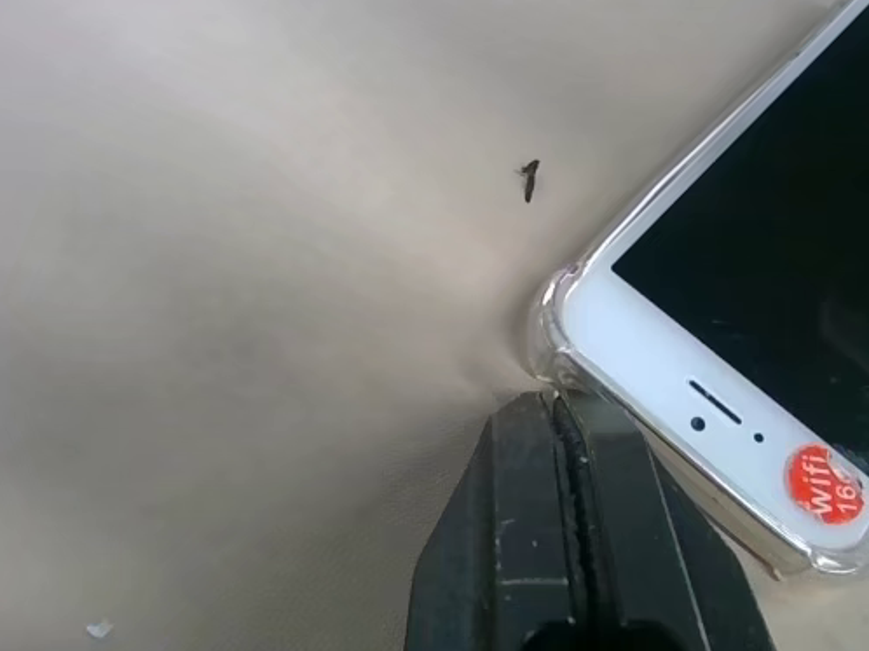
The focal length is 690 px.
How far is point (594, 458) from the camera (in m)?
0.073
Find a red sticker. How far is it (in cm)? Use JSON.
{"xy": [829, 480], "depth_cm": 9.9}
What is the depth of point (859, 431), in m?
0.102
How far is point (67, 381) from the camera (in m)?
0.097
